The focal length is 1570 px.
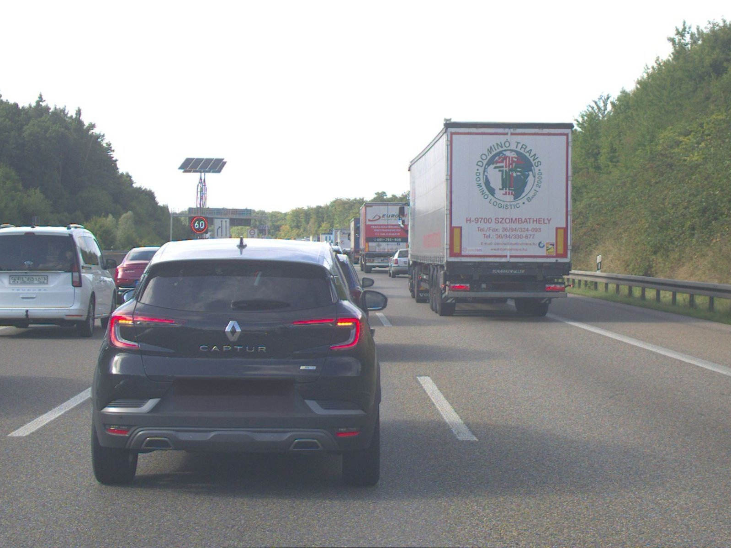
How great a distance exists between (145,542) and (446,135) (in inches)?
936

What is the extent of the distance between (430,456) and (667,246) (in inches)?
1906

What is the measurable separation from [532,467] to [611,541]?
2711 millimetres

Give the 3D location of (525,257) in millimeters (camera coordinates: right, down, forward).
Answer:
(3196, -322, 31257)

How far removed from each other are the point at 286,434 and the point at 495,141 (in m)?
22.6

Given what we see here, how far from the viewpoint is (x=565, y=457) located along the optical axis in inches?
447

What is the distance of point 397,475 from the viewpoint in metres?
10.4

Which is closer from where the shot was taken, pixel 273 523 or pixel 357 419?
pixel 273 523

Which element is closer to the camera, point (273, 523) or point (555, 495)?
point (273, 523)

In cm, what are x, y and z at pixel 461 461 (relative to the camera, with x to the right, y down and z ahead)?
(69, 133, 1120)

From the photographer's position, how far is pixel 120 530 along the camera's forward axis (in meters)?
8.40

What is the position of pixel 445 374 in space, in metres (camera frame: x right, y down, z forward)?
(0.95, 1.19, 18.59)

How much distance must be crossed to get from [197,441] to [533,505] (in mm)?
2018

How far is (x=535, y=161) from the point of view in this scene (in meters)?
31.2

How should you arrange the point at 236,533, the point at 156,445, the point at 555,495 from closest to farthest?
the point at 236,533 → the point at 156,445 → the point at 555,495

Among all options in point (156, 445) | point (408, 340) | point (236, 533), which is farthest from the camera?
point (408, 340)

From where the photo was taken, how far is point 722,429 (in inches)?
525

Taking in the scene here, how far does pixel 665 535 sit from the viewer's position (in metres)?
8.38

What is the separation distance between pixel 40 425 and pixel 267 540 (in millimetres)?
5274

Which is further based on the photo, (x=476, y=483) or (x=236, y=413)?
(x=476, y=483)

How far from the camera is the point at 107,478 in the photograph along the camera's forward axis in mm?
9371

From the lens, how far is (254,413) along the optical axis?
29.6 ft

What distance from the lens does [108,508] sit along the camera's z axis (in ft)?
29.6
